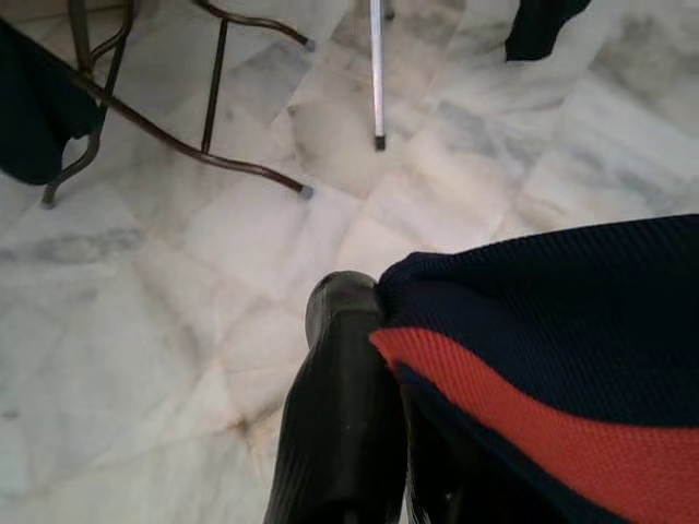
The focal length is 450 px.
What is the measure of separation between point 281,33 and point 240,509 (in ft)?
3.76

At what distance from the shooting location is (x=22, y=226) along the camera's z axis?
1020mm

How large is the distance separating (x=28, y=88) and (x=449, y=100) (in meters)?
0.83

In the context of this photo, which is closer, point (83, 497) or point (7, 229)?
point (83, 497)

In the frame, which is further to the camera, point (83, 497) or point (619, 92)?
point (619, 92)

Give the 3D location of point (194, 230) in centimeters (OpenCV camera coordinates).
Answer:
(-35.3, -6.8, 97.2)

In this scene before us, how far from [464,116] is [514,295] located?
40.70 inches

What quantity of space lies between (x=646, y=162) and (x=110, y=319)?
1168mm

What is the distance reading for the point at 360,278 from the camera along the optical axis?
88mm

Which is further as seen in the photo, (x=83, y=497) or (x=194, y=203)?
(x=194, y=203)

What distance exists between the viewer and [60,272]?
3.161 ft

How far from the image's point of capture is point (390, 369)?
0.06 metres

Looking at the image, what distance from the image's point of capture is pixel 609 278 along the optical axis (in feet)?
0.21

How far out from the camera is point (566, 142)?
3.157ft

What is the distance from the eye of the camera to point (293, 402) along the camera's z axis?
0.06 meters

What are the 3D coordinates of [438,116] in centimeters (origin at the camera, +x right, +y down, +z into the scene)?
(19.5, -33.8, 102.6)

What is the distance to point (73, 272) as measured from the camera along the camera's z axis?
960 millimetres

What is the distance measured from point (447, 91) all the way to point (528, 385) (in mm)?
1100

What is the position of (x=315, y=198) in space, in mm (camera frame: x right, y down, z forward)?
(-87, -139, 971)

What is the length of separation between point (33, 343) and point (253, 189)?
0.56 meters

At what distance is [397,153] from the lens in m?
1.00
